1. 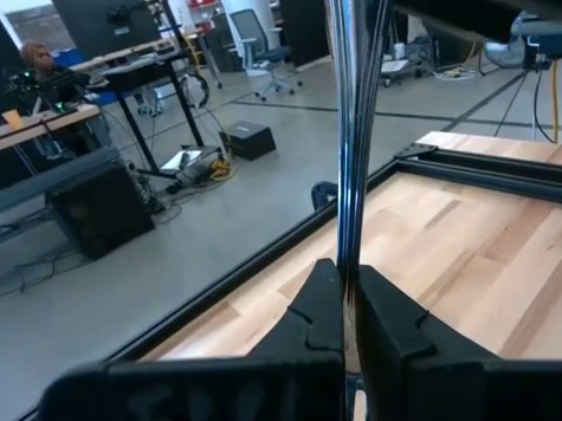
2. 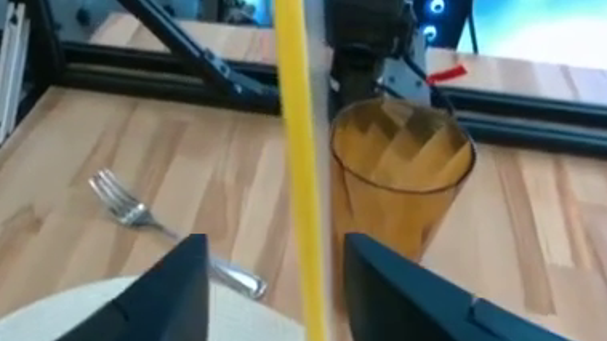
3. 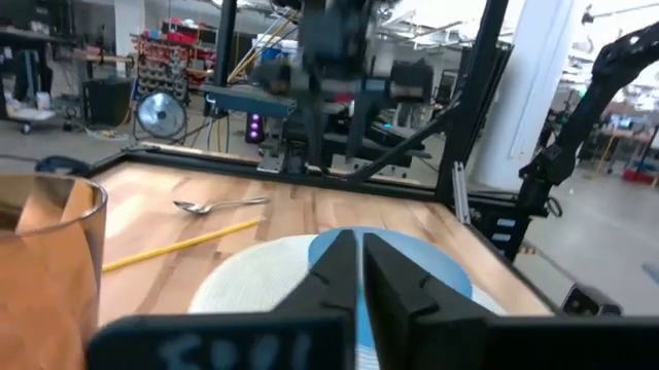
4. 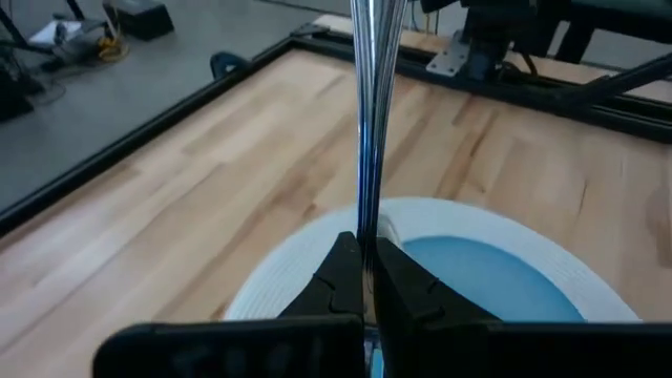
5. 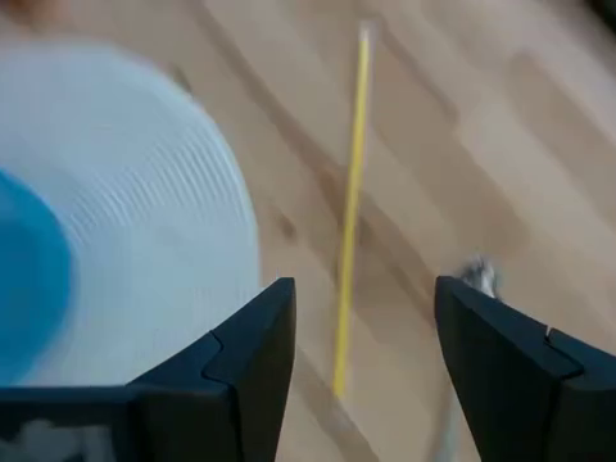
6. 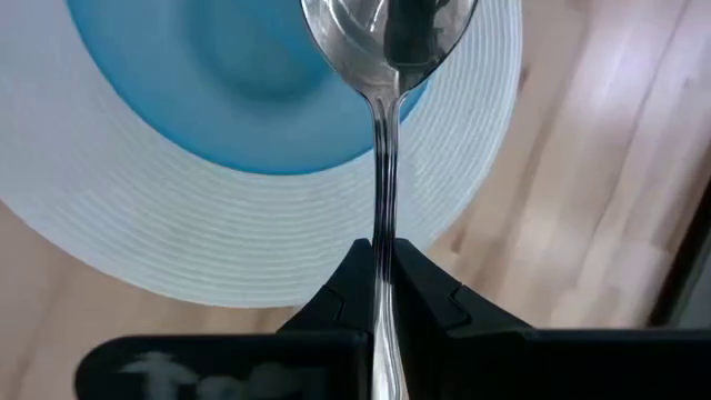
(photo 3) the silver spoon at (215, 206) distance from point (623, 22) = 17.6 feet
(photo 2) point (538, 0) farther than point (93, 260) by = 7.5 feet
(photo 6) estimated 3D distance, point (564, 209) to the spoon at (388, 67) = 1.0 feet
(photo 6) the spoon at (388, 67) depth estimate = 0.3 feet
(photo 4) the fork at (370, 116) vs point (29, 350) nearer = The fork at (370, 116)
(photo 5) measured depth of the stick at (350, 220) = 1.0 feet
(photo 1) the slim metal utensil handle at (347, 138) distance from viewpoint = 0.3 feet
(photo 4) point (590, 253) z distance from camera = 1.1 feet
